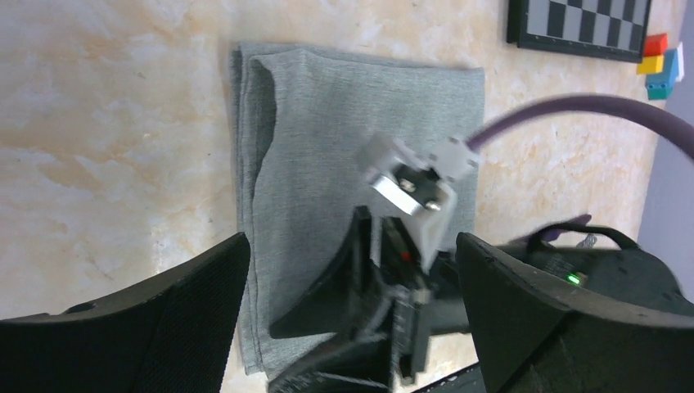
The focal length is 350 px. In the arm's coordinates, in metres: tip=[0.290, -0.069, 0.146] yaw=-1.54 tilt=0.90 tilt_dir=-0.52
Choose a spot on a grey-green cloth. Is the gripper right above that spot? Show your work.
Grey-green cloth: pixel (319, 96)
Spot straight below the gripper: (255, 201)
Gap right in the picture ~ 0.050 m
Gap up in the picture ~ 0.078 m
Picture right, in the arm's axes = (cos(yaw), sin(yaw)) = (cos(-1.54), sin(-1.54)) = (0.031, -1.000)
Picture up, in the arm's axes = (-sin(yaw), cos(yaw)) = (1.000, 0.031)
Move = gap right * picture right + gap up * picture up = 0.050 * (0.031, -1.000) + 0.078 * (1.000, 0.031) = (0.080, -0.048) m
New position = tip + move = (0.290, -0.069) + (0.080, -0.048) = (0.370, -0.117) m
Length of the move = sqrt(0.080**2 + (-0.048)**2) = 0.093 m
Lined up (within 0.02 m)? 0.093 >= 0.02, so no
